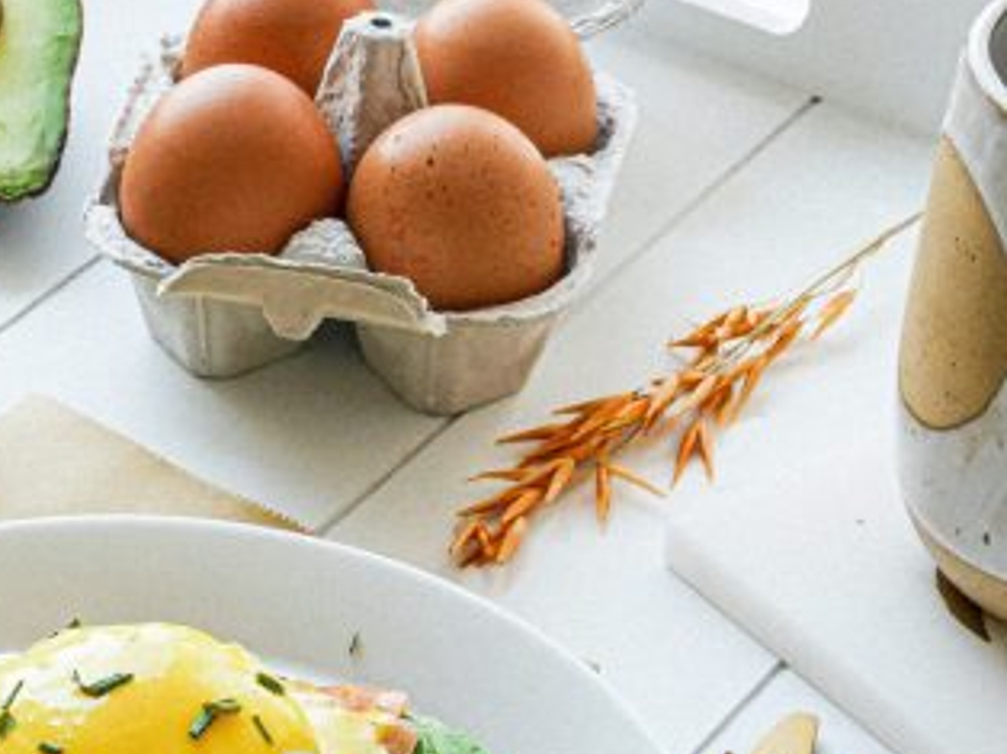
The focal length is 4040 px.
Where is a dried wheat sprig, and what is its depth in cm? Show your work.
Pixel: (655, 412)
Edges: (453, 547), (918, 219)
Span in pixels = sqrt((918 - 453)**2 + (547 - 219)**2) = 569 px
Real span ~ 12.2 cm
Depth = focal length * real span / span in pixels = 4040 * 12.2 / 569 = 86.6 cm
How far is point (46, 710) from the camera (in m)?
0.695
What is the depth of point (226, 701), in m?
0.695
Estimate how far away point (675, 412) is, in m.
0.869
